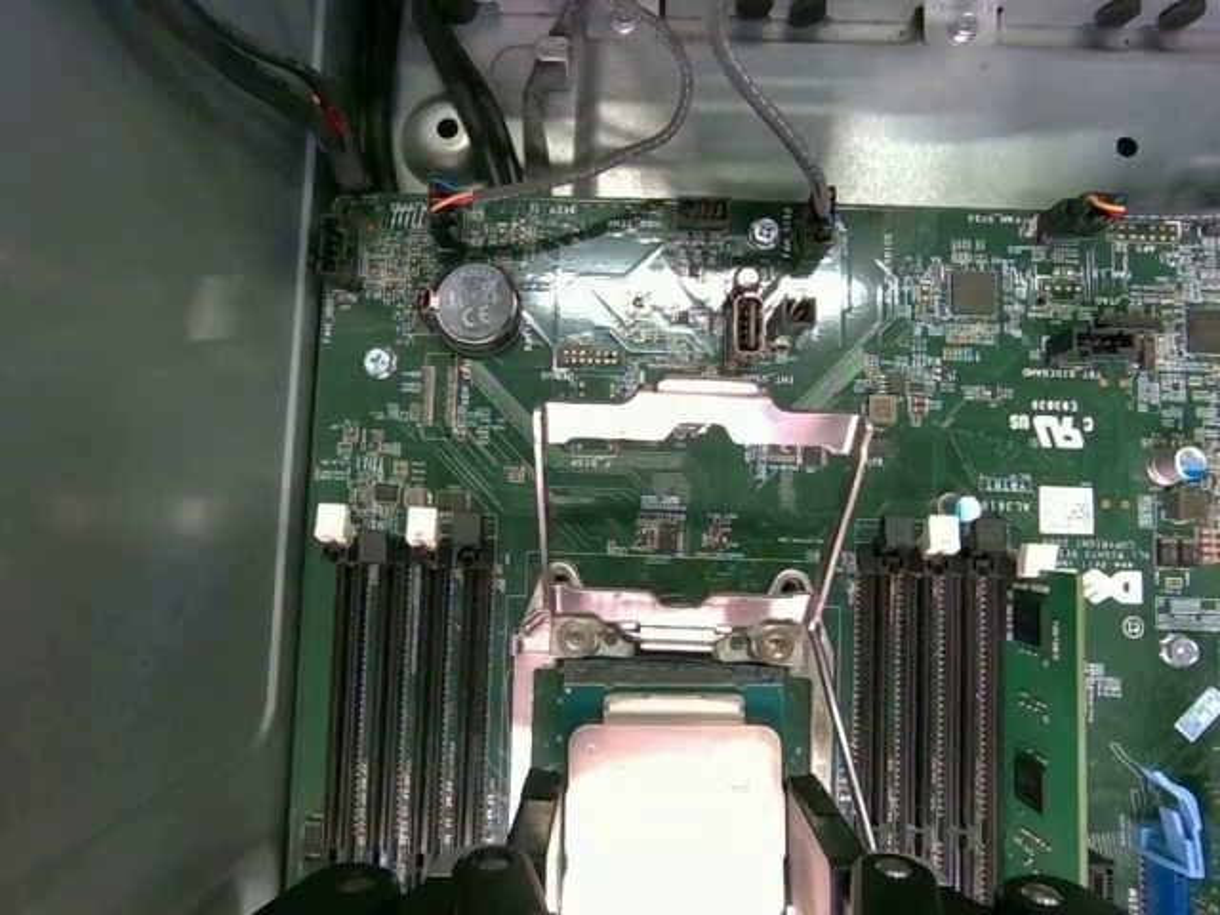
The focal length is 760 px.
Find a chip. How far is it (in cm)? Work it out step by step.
Position in the image: (1026, 767)
Edges: (1030, 753), (1030, 807)
Span in pixels = 807 - 753 = 54 px
True span ≈ 1.1 cm
Depth = focal length × true span / span in pixels = 760 × 1.1 / 54 = 15.5 cm
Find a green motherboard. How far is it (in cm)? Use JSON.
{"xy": [1022, 370], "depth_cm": 18.4}
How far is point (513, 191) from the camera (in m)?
0.169
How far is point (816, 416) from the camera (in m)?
0.133
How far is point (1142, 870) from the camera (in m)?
0.174
